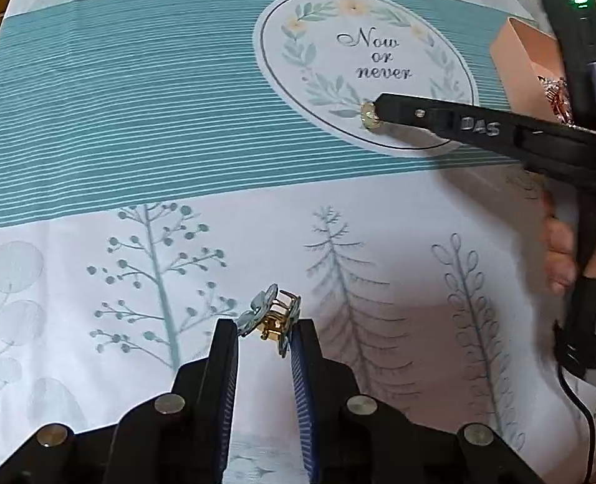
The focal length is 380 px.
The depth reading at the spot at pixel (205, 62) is 26 centimetres.
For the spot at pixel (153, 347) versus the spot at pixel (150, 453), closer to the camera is the spot at pixel (150, 453).
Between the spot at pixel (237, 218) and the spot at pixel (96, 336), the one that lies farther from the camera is the spot at pixel (237, 218).
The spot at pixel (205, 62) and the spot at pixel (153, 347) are 20 centimetres apart.
